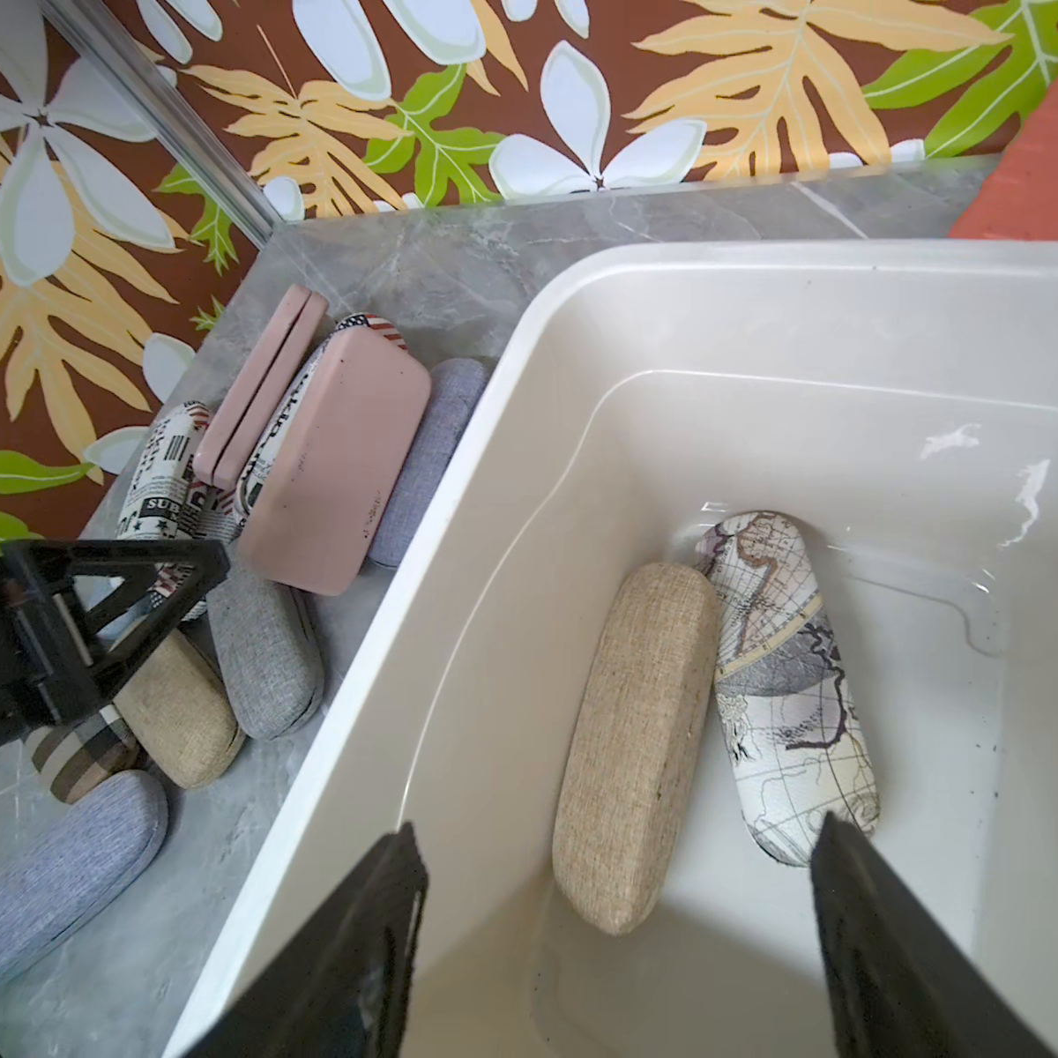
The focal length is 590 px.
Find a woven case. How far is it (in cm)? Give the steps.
Location: (635, 742)
Endpoints: (573, 732), (697, 763)
Size in pixels = √((697 - 573)² + (763 - 732)²) = 128 px
Real size ≈ 6.1 cm
Depth = focal length · real size / size in pixels = 590 · 6.1 / 128 = 28.1 cm
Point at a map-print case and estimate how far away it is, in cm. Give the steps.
Location: (791, 679)
Endpoints: (717, 703), (844, 671)
Size in pixels = √((844 - 717)² + (703 - 671)²) = 131 px
Real size ≈ 5.9 cm
Depth = focal length · real size / size in pixels = 590 · 5.9 / 131 = 26.6 cm
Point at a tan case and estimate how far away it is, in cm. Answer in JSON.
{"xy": [178, 724], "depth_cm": 39.8}
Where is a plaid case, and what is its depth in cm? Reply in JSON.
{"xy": [78, 756], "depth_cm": 41.7}
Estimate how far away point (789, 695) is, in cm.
27.3
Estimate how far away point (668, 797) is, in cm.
26.4
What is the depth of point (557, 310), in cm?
23.3
